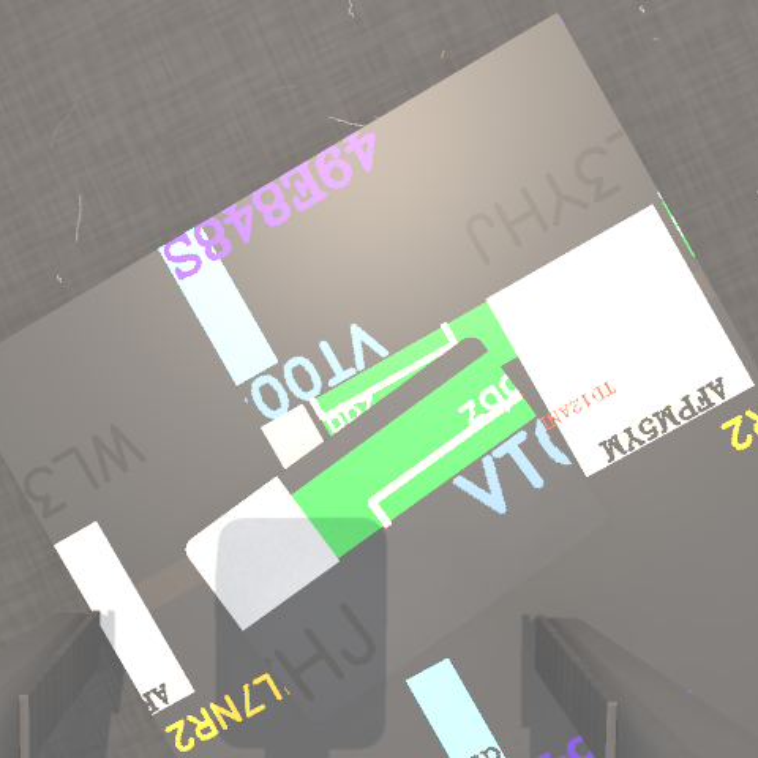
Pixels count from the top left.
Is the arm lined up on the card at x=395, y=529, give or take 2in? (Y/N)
Y.

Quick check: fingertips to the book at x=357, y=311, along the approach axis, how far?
1.0cm.

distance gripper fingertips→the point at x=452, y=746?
4.5cm.

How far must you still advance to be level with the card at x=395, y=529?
0.9cm.

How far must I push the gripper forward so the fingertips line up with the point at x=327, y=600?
0.9cm.

